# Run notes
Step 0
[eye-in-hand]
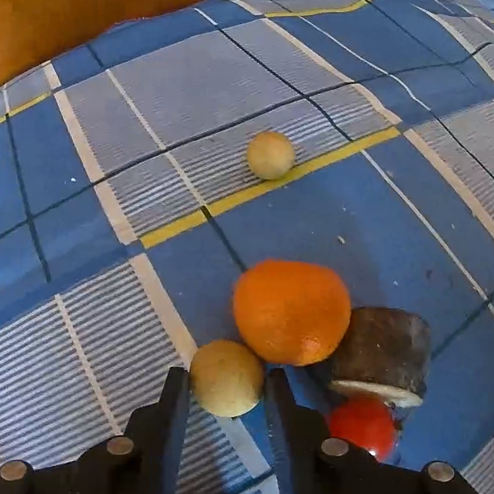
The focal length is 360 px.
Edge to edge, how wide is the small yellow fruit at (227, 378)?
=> Around 2.5 cm, I'd say.
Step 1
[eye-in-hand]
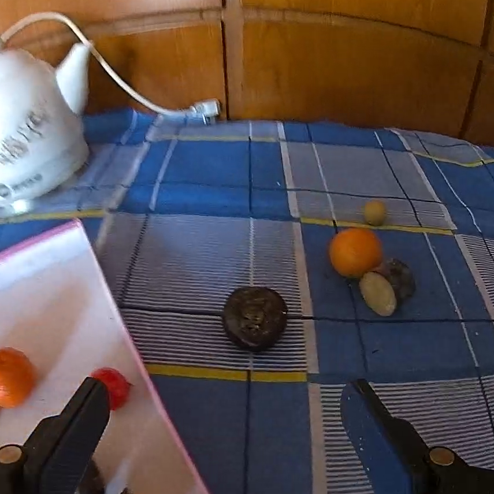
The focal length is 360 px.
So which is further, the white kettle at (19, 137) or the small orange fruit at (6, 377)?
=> The farther one is the white kettle.
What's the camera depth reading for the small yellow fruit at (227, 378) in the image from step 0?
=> Roughly 11.1 cm.
